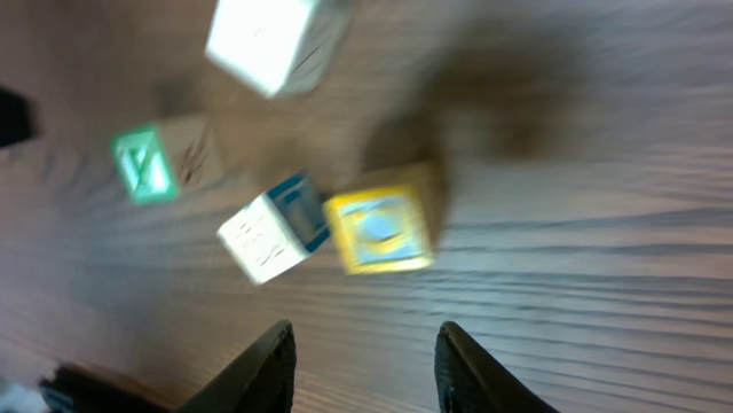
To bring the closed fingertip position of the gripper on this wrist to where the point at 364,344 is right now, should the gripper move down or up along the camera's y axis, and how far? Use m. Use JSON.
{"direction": "down", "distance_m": 0.034}

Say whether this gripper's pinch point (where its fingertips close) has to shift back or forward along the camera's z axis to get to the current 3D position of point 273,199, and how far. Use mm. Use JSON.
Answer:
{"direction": "forward", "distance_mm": 45}

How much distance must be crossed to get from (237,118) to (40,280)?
0.824ft

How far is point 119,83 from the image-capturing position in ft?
0.597

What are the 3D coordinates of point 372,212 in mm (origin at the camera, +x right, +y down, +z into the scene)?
(3, 3, 119)

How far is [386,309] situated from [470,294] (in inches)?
1.56

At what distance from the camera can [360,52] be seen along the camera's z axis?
134 mm

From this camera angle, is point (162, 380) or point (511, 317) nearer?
point (511, 317)

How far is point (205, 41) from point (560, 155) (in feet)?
0.478

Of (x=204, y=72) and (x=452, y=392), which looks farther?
(x=204, y=72)

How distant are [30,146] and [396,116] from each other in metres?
0.238

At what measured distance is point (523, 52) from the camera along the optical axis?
11.5cm

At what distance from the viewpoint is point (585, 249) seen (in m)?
0.129

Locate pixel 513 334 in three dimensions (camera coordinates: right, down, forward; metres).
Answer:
(0.062, 0.053, 0.151)

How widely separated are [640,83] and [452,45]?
56 millimetres

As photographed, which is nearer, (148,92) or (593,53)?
(593,53)

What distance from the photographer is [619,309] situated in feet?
0.434

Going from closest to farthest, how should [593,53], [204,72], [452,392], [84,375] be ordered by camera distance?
[452,392] → [593,53] → [204,72] → [84,375]

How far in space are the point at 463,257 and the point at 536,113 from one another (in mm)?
60

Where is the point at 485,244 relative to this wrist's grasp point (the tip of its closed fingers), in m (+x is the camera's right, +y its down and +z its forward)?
(0.047, -0.020, 0.048)

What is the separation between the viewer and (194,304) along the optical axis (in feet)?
0.735

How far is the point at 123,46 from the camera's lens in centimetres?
17.3

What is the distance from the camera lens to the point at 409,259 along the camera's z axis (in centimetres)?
12.0

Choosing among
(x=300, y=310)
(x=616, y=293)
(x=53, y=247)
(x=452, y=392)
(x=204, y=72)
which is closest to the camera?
(x=452, y=392)

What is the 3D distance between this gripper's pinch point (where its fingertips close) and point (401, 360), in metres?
0.095

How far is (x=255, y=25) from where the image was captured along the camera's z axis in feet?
0.373

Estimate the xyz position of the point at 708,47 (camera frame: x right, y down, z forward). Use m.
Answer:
(0.093, -0.042, 0.099)
